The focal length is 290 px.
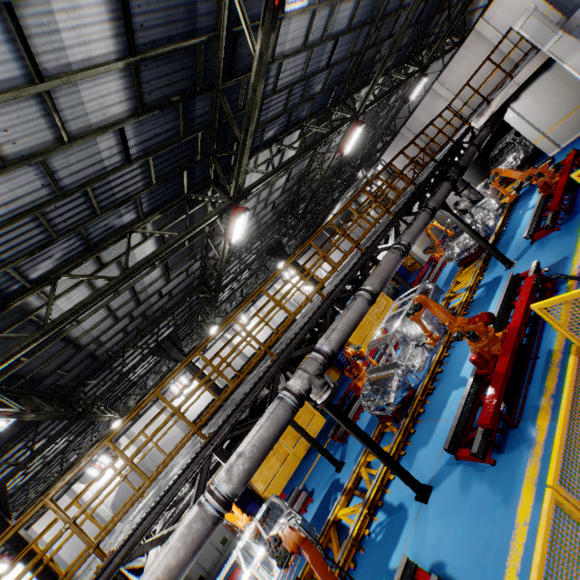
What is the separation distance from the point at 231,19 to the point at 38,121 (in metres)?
3.96

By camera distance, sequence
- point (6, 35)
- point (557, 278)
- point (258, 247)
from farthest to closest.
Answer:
point (258, 247) → point (557, 278) → point (6, 35)

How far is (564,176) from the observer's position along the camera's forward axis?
1020cm

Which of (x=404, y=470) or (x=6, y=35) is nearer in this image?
(x=6, y=35)

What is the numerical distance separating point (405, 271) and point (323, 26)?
1531cm

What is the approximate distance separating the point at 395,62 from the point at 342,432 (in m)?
18.1

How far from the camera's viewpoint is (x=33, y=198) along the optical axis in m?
4.98

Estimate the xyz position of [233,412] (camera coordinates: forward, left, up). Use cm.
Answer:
(552, 108, -234)

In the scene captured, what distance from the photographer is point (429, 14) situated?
1395cm

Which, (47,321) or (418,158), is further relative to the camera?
(418,158)

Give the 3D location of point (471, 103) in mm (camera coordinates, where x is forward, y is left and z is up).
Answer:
(21875, -13706, 14048)

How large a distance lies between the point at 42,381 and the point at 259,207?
10.9m

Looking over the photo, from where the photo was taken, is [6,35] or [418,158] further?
[418,158]

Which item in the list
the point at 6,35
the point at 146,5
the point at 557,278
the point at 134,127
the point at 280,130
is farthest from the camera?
the point at 280,130

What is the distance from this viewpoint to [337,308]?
7.12m

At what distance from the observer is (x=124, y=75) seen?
471cm

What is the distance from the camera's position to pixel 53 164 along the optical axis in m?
4.83

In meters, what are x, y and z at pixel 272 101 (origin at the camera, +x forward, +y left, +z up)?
(8.63, 0.53, 5.62)

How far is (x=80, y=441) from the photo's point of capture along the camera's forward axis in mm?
19266

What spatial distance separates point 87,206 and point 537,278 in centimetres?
1054

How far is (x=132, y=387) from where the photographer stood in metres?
20.0

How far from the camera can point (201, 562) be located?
11172mm

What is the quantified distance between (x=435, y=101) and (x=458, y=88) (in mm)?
1693
